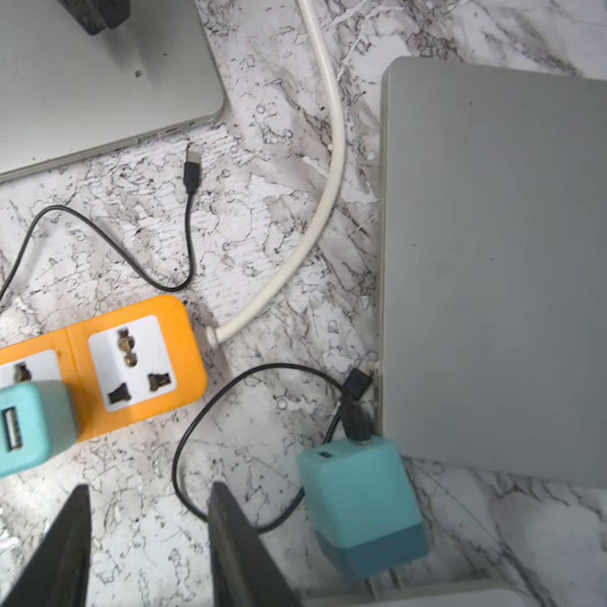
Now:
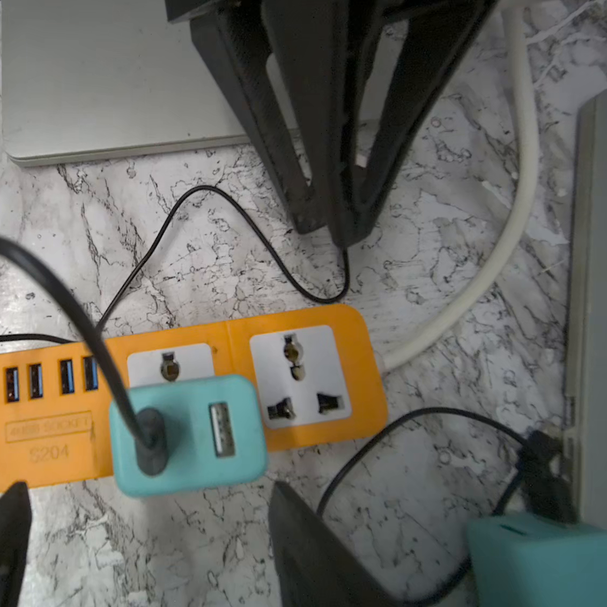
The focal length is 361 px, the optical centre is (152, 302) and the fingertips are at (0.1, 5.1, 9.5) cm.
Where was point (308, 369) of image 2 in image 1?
[139, 355]
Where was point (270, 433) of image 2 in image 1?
[107, 416]
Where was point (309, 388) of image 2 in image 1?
[141, 371]
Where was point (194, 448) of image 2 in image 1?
out of view
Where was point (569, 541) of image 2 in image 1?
[360, 455]
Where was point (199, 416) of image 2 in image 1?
out of view
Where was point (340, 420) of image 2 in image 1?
[167, 394]
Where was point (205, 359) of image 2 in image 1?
[52, 363]
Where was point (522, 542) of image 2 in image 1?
[325, 463]
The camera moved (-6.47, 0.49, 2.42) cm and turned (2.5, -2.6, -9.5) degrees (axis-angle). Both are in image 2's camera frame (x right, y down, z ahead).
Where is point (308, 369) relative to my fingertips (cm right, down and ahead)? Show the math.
Match in image 1: (139, 355)
Lens distortion: small
Without the rotation = (139, 355) rotated by (-2.5, 2.6, 9.5) degrees = (145, 370)
Parallax in x = 145 - 308 = -163 px
Pixels from centre = 145 - 152 = -7 px
Depth = (focal length * move right - pixels from centre * move ahead) / parallax = (361 * (-6.47) - (-7) * 2.42) / (-163) = (-2335.67 - (-16.94)) / (-163) = -2318.73 / (-163) = 14.2 cm
Right of the camera ≈ 6.1 cm
Down from the camera ≈ 2.4 cm
Offset = (right, down, depth) - fingertips = (6.1, 2.4, 14.2) - (0.1, 5.1, 9.5) = (6.0, -2.7, 4.7) cm
Is that point where the fingertips would close? no
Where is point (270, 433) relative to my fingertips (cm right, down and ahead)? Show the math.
Match in image 1: (107, 416)
Lens distortion: small
Without the rotation = (107, 416) rotated by (-2.5, 2.6, 9.5) degrees = (103, 425)
Parallax in x = 103 - 270 = -167 px
Pixels from centre = 103 - 152 = -49 px
Depth = (focal length * move right - pixels from centre * move ahead) / parallax = (361 * (-6.47) - (-49) * 2.42) / (-167) = (-2335.67 - (-118.58)) / (-167) = -2217.09 / (-167) = 13.3 cm
Right of the camera ≈ 4.4 cm
Down from the camera ≈ 4.5 cm
Offset = (right, down, depth) - fingertips = (4.4, 4.5, 13.3) - (0.1, 5.1, 9.5) = (4.3, -0.6, 3.8) cm
Is that point where the fingertips would close? no
